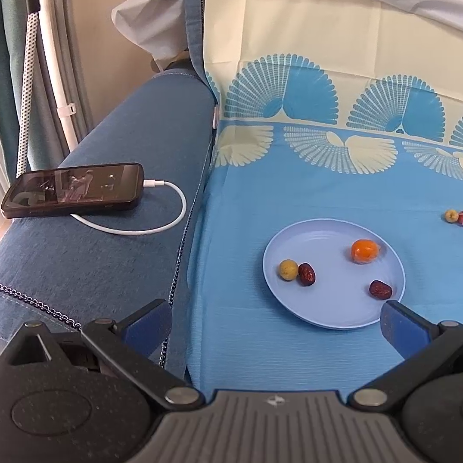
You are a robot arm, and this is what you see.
Judging by the photo, is the pale blue plate at pixel <338, 302> more to the left or more to the right than the phone? Right
Please say whether the pale blue plate at pixel <338, 302> is narrow enough for gripper fingers that open to 50 cm. Return a boolean. True
In the image, to move the pale blue plate at pixel <338, 302> to the phone, is the direction down or up? Up
